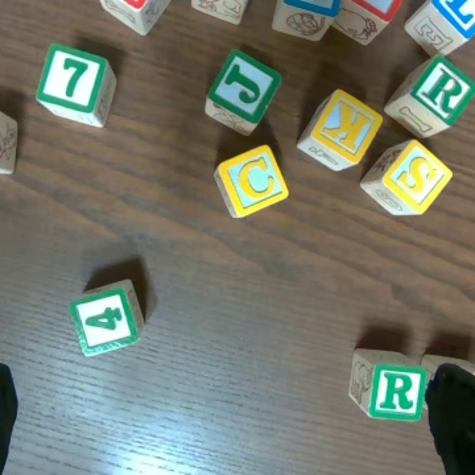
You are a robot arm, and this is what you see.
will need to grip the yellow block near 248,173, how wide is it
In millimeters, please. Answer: About 31 mm.
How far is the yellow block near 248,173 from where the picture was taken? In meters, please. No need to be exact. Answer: The camera is 0.22 m from the yellow block near 248,173.
